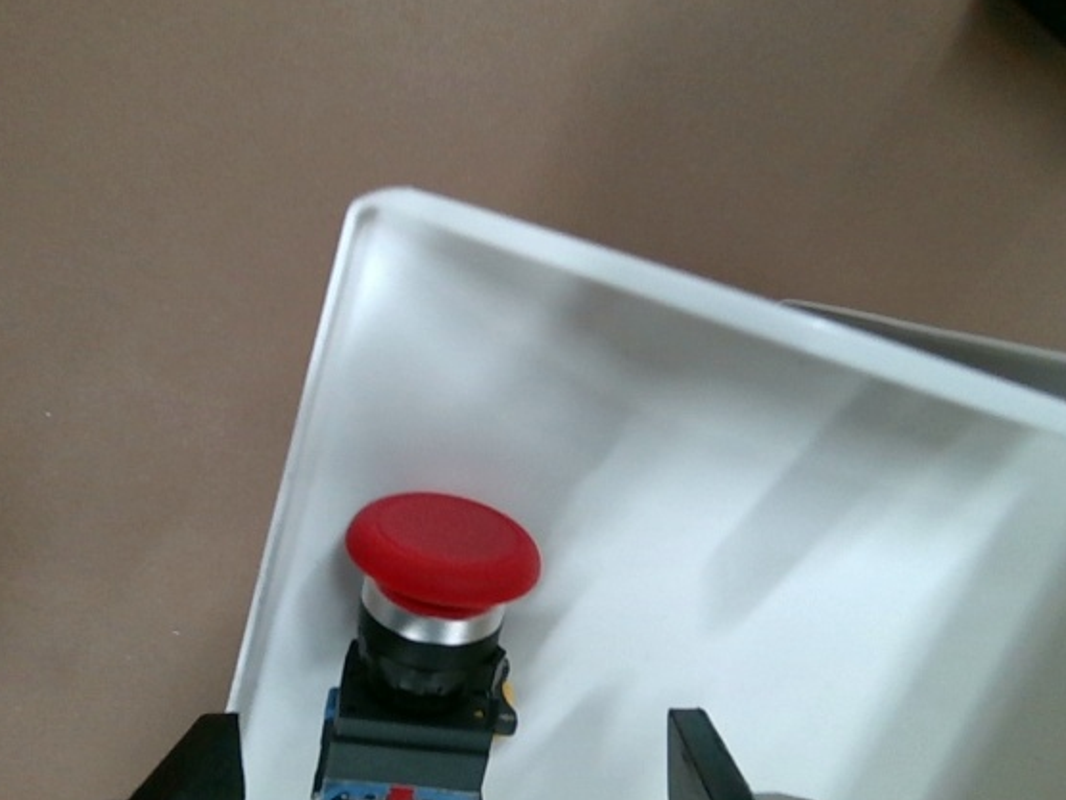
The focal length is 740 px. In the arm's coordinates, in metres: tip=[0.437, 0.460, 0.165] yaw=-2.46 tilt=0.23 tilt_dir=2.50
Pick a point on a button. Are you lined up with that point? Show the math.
Button: pixel (422, 664)
Spot straight below the gripper: (453, 652)
Gap right in the image ≈ -0.008 m
Gap up in the image ≈ -0.003 m
Image right, in the arm's axes = (cos(yaw), sin(yaw)) = (cos(-2.46), sin(-2.46)) = (-0.777, -0.630)
Image up, in the arm's axes = (-sin(yaw), cos(yaw)) = (0.630, -0.777)
Move = gap right × image right + gap up × image up = -0.008 × (-0.777, -0.630) + (-0.003) × (0.630, -0.777) = (0.004, 0.007) m
Goal = tip + move = (0.437, 0.460) + (0.004, 0.007) = (0.441, 0.467) m
Distance to move = √(0.004² + 0.007²) = 0.008 m
Lined up (within 0.02 m)? 0.008 < 0.02, so yes
